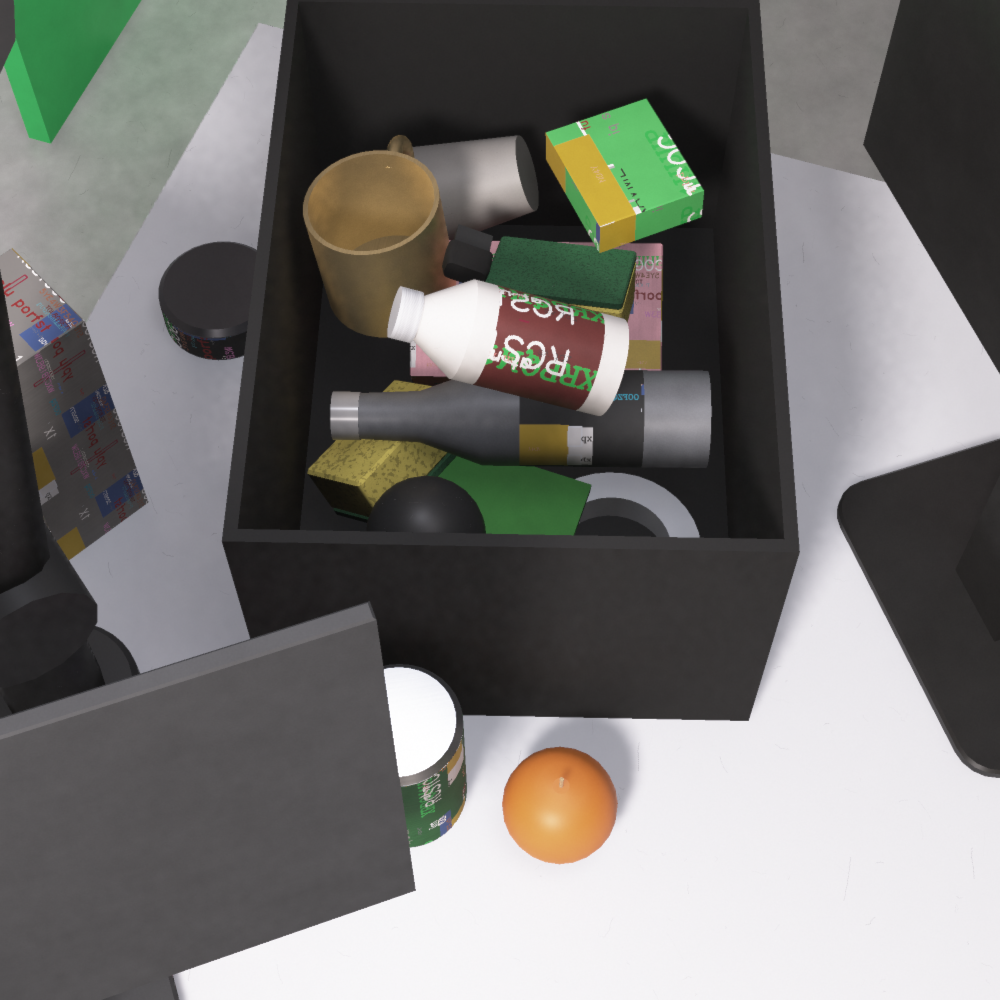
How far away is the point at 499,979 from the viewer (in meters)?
1.00

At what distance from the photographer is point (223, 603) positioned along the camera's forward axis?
1129mm

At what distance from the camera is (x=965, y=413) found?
1202mm

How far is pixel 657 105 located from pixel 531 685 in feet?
1.34

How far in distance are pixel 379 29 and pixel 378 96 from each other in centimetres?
6.1

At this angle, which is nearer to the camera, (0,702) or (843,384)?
(0,702)

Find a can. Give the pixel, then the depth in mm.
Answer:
[209,299], 1210 mm

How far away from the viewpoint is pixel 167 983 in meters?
0.99

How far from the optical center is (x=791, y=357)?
122.6cm

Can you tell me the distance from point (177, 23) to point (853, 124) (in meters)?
0.94

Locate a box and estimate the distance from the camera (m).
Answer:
[624, 175], 1.086 m

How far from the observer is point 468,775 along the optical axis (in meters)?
1.07

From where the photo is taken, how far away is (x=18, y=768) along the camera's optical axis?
61.6 cm

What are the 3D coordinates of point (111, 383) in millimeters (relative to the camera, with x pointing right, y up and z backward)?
(-273, 82, -1217)

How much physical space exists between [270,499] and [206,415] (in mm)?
206

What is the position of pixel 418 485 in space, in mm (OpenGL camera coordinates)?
(-49, 9, -1038)

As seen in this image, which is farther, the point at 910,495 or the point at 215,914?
the point at 910,495

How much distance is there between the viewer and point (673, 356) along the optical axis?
1.22 m

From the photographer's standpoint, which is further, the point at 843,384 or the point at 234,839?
the point at 843,384
